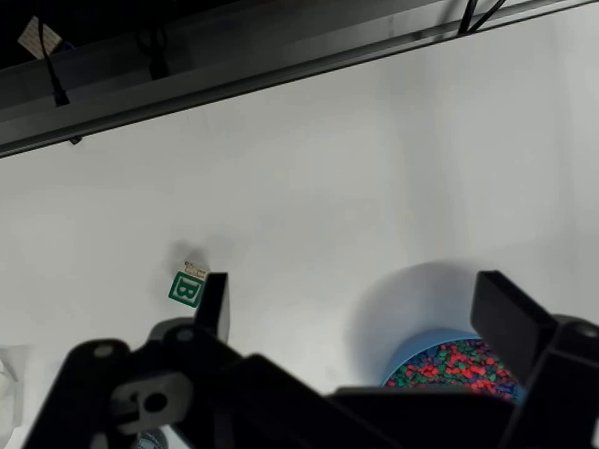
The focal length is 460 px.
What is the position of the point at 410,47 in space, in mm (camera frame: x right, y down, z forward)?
(100, -161, 425)

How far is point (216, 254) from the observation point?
17.97 inches

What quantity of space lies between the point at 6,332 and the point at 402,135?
0.453 meters

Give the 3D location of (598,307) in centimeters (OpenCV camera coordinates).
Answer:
(30.6, 8.5, 49.2)

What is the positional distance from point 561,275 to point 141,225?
0.425m

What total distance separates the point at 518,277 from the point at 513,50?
21.8 centimetres

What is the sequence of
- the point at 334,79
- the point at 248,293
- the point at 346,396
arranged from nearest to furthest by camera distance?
1. the point at 346,396
2. the point at 334,79
3. the point at 248,293

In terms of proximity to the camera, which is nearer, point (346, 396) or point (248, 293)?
point (346, 396)

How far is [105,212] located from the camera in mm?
440

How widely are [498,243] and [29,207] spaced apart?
46.5 cm

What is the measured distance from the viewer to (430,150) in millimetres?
438

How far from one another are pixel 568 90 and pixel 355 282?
10.25 inches

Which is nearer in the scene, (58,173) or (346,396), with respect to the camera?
(346,396)

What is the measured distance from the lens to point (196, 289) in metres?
0.437

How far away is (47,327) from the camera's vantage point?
0.468m

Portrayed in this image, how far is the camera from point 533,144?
0.441 meters

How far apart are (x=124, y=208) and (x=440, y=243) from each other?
31.4cm

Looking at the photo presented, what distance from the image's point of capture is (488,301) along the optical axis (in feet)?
0.504

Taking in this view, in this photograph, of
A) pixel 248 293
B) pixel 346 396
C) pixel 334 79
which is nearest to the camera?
pixel 346 396

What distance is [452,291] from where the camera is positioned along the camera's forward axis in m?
0.482

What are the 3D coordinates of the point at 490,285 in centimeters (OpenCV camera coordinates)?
(6.1, 2.0, 15.2)

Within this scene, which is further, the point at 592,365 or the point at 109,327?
the point at 109,327

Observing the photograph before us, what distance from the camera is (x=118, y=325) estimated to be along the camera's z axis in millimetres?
472
